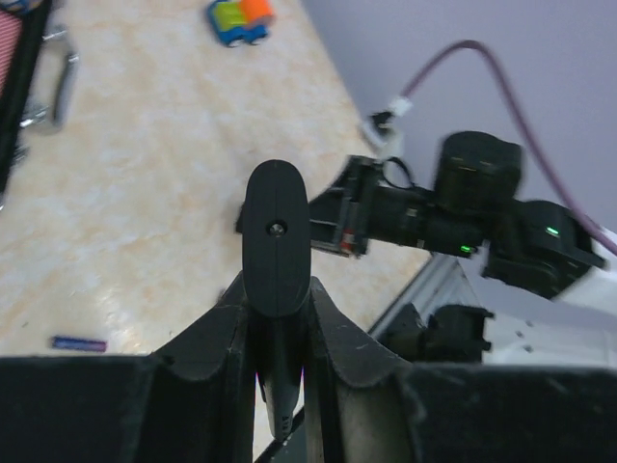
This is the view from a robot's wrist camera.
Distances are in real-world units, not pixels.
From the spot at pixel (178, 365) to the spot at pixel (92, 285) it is 34 centimetres.
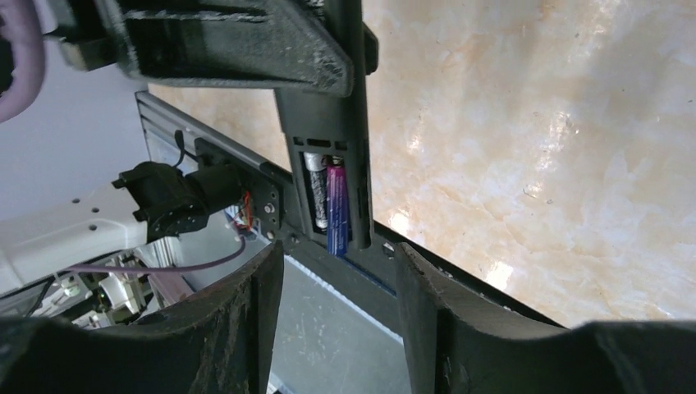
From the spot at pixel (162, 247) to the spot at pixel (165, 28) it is 90 centimetres.
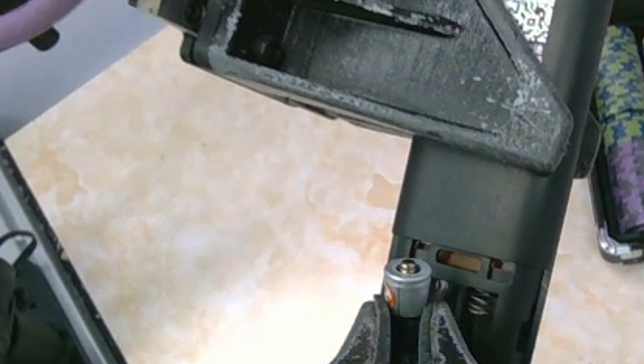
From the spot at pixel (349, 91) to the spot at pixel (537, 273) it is 6 centimetres.
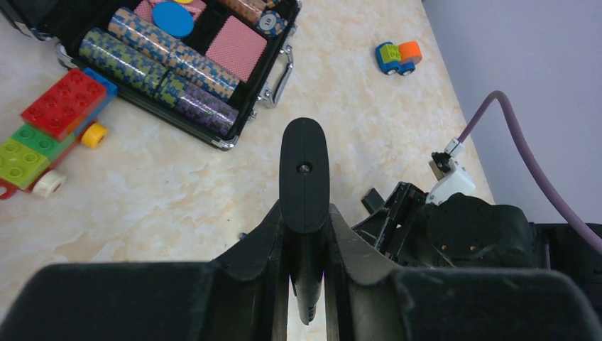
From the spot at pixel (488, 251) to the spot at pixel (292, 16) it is 43 centimetres.
